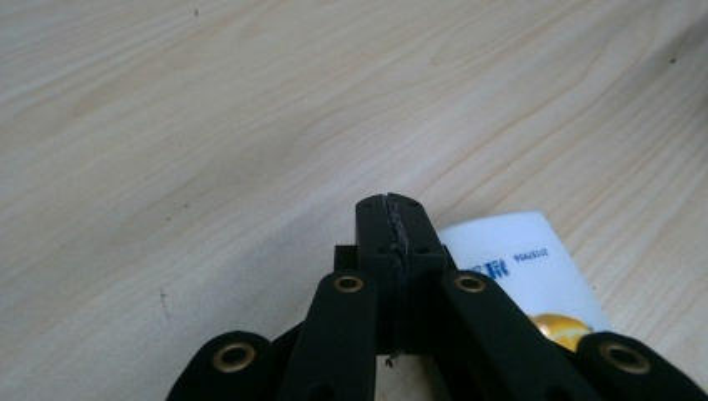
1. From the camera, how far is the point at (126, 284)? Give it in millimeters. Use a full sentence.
The z-distance from the camera to the point at (126, 284) is 125 mm.
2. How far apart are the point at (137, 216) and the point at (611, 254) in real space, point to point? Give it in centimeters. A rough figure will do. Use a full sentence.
A straight line from the point at (137, 216) to the point at (611, 254) would be 19 cm long.
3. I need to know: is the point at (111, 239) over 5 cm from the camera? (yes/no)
yes
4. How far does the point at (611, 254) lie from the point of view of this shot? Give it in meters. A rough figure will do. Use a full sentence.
The point at (611, 254) appears at a camera distance of 0.15 m.
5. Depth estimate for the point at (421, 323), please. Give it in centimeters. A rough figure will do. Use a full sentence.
The range from the camera to the point at (421, 323) is 8 cm.
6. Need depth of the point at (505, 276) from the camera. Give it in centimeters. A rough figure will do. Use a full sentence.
The camera sees the point at (505, 276) at a depth of 9 cm.
